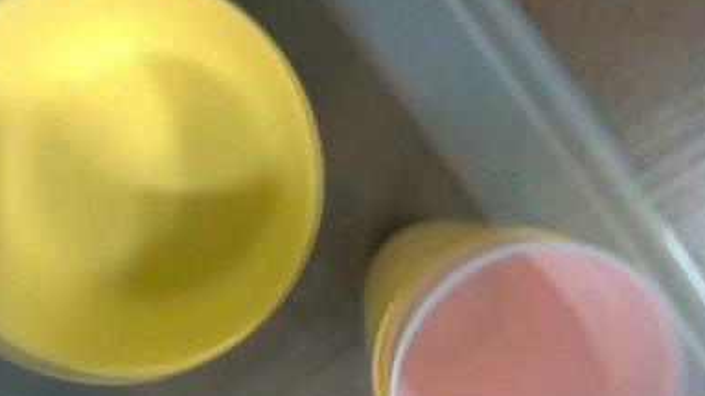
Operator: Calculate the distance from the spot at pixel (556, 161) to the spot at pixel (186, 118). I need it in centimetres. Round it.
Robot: Approximately 15 cm.
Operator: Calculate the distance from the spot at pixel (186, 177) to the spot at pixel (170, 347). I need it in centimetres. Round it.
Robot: Approximately 7 cm.
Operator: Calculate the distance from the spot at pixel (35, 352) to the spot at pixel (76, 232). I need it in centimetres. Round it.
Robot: Approximately 5 cm.
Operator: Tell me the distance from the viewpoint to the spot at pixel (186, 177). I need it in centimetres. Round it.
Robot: 22 cm or so.
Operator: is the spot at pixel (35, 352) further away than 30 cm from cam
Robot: no
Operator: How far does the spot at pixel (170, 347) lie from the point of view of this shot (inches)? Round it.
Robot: 7 in or so.
